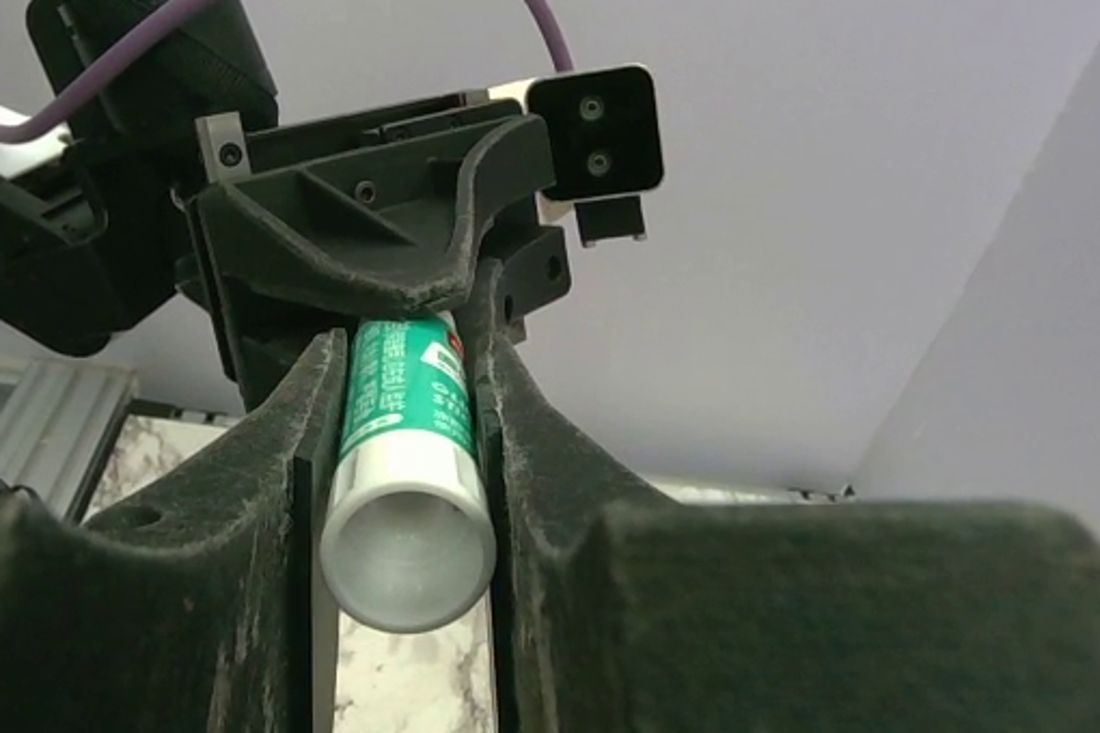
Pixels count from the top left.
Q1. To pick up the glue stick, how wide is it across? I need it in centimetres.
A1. About 1.7 centimetres

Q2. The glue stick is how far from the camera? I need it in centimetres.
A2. About 9.7 centimetres

